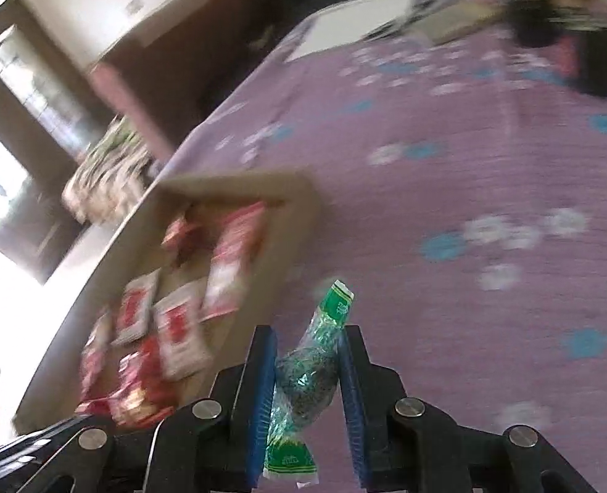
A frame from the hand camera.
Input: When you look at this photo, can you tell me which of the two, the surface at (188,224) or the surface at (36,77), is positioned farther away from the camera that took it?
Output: The farther one is the surface at (36,77).
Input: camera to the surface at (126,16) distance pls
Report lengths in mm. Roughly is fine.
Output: Roughly 2080 millimetres.
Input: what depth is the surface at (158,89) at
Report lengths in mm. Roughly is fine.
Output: It's roughly 1242 millimetres from the lens.
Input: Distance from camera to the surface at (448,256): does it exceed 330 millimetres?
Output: No
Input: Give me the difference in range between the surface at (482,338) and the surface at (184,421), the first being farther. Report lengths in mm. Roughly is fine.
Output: It's 97 millimetres farther away.
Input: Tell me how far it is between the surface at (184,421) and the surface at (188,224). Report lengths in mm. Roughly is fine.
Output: approx 259 millimetres
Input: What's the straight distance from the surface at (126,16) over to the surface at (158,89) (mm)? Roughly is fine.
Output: Estimated: 1499 millimetres.
